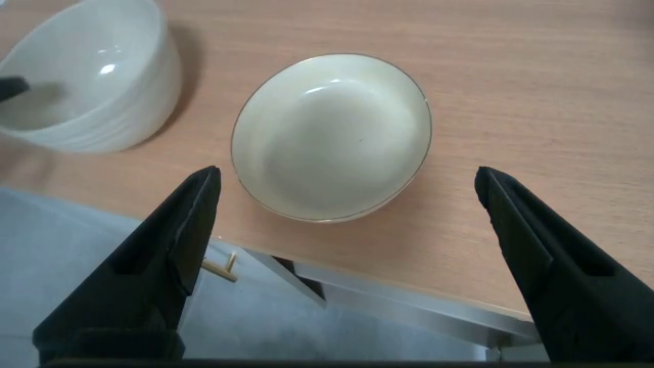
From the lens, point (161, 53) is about 23.5cm away.
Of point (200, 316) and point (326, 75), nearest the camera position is point (326, 75).
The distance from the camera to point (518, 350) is 53.0cm.
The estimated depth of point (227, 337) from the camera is 95.9cm.
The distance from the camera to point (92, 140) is 22.7cm.
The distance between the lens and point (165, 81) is 24.3cm.
